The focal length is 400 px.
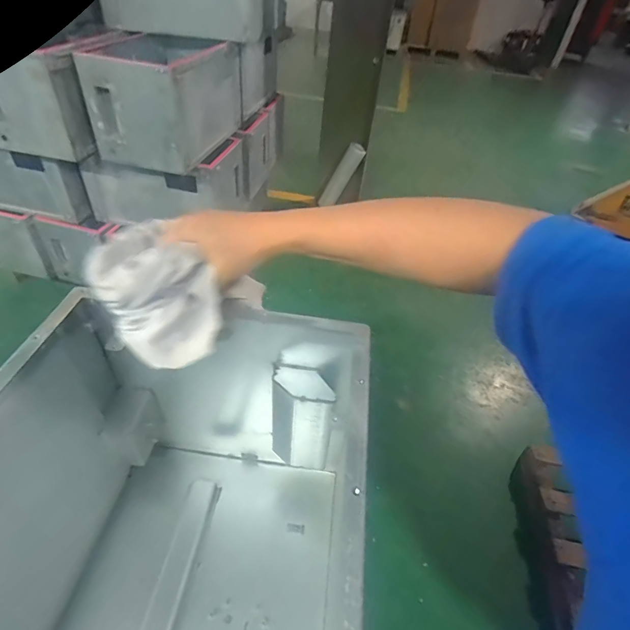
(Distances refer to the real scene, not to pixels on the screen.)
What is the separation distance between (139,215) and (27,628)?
4.671 feet

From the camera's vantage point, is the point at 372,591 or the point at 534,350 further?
the point at 372,591

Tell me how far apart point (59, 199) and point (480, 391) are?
1.783 metres

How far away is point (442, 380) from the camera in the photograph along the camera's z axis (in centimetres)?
159.9

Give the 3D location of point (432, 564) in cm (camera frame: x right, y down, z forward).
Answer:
(35.9, 75.8, 121.8)

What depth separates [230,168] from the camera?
160.7 cm

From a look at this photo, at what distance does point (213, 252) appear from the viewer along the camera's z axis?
0.343 meters

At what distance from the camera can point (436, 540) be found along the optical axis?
1254 millimetres

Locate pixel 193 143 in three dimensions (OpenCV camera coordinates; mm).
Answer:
(-406, -574, 1338)

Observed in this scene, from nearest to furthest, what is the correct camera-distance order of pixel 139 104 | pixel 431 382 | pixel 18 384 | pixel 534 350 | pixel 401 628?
pixel 534 350 < pixel 18 384 < pixel 401 628 < pixel 139 104 < pixel 431 382

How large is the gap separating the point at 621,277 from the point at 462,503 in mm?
1333

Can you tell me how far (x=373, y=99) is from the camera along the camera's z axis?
2157mm

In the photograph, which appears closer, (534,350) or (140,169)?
(534,350)

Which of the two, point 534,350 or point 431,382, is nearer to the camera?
point 534,350

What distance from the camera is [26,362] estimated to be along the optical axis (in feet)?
1.129

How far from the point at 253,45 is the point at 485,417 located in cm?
176.7

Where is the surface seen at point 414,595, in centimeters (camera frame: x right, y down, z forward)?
(28.8, 81.2, 115.8)

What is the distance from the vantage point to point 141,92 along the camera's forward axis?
1.197m

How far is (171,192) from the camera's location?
58.44 inches

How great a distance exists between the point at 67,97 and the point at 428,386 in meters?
1.605

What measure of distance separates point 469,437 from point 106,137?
5.644ft

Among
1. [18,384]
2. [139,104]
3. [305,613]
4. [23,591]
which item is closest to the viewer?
[18,384]

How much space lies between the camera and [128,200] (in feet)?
5.025
